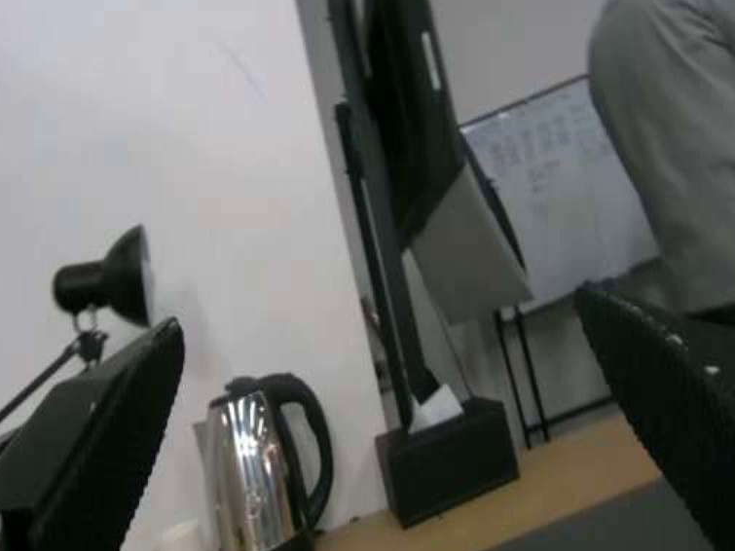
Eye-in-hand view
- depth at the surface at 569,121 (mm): 2836
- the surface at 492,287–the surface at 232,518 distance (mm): 1617
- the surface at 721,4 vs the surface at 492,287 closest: surface at 721,4
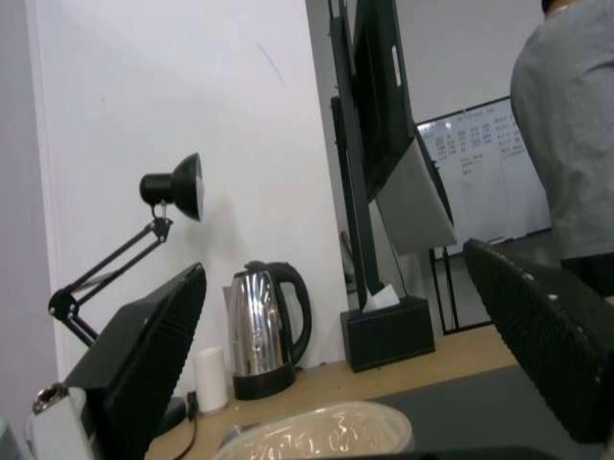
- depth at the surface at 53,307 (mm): 621
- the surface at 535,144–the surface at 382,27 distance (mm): 790
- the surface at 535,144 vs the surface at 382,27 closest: surface at 382,27
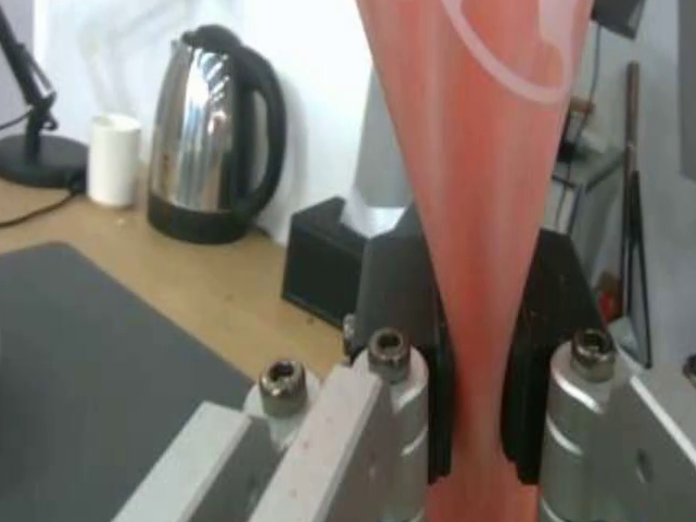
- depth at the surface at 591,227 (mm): 2036
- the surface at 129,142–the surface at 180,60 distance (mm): 138
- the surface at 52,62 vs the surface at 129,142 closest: surface at 129,142
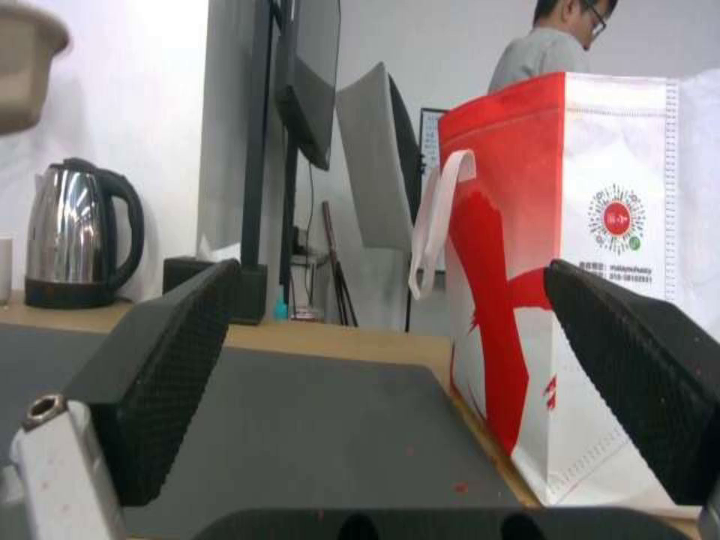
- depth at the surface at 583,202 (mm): 310
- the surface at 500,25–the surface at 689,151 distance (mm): 3103
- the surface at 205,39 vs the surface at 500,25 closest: surface at 205,39
